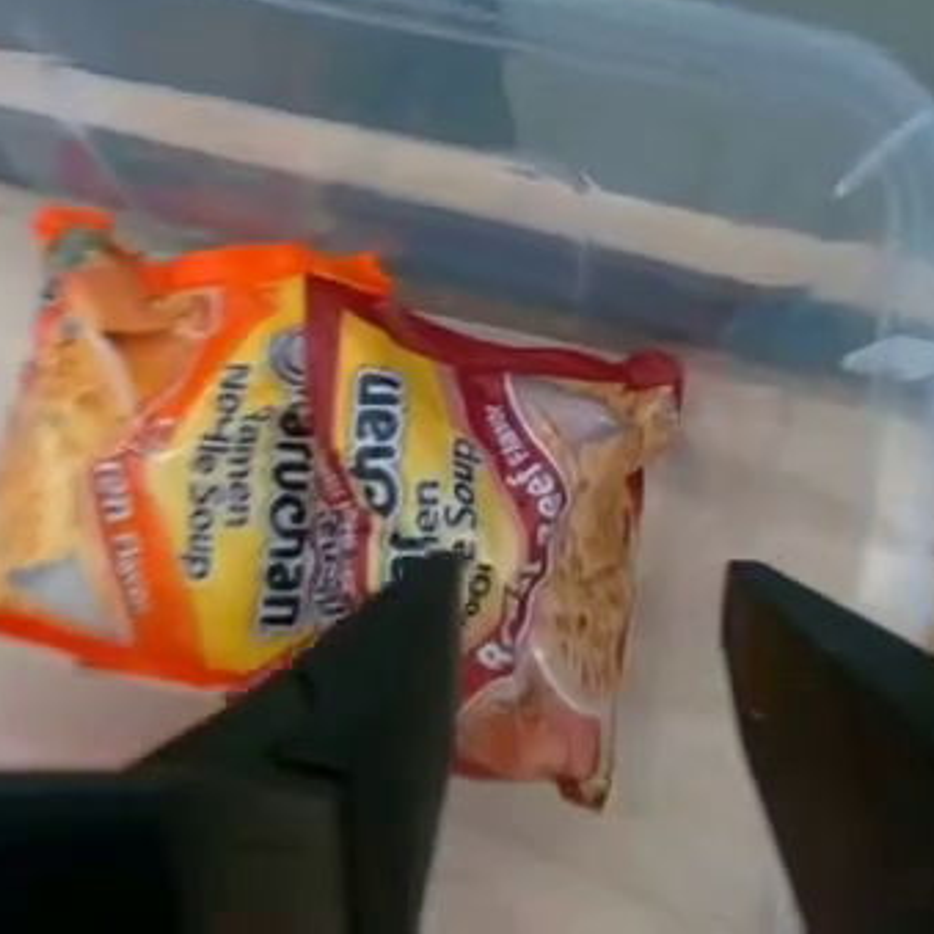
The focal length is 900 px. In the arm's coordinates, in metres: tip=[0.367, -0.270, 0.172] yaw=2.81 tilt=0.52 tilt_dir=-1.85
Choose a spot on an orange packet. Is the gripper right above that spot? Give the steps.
Orange packet: pixel (141, 519)
Going straight down, the gripper lands at: (566, 593)
Error right in the picture ≈ -0.115 m
Error up in the picture ≈ 0.018 m
Picture right, in the arm's axes = (cos(yaw), sin(yaw)) = (cos(2.81), sin(2.81)) = (-0.946, 0.326)
Picture up, in the arm's axes = (-sin(yaw), cos(yaw)) = (-0.326, -0.946)
Move = error right * picture right + error up * picture up = -0.115 * (-0.946, 0.326) + 0.018 * (-0.326, -0.946) = (0.103, -0.055) m
New position = tip + move = (0.367, -0.270) + (0.103, -0.055) = (0.470, -0.325) m
Distance to move = sqrt(0.103^2 + (-0.055)^2) = 0.117 m
Lined up (within 0.02 m)? 0.117 >= 0.02, so no
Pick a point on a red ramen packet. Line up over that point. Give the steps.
Red ramen packet: pixel (513, 563)
Going straight down, the gripper lands at: (566, 593)
Error right in the picture ≈ -0.013 m
Error up in the picture ≈ 0.007 m
Picture right, in the arm's axes = (cos(yaw), sin(yaw)) = (cos(2.81), sin(2.81)) = (-0.946, 0.326)
Picture up, in the arm's axes = (-sin(yaw), cos(yaw)) = (-0.326, -0.946)
Move = error right * picture right + error up * picture up = -0.013 * (-0.946, 0.326) + 0.007 * (-0.326, -0.946) = (0.010, -0.011) m
New position = tip + move = (0.367, -0.270) + (0.010, -0.011) = (0.377, -0.281) m
Distance to move = sqrt(0.010^2 + (-0.011)^2) = 0.015 m
Lined up before moving (within 0.02 m)? 0.015 < 0.02, so yes
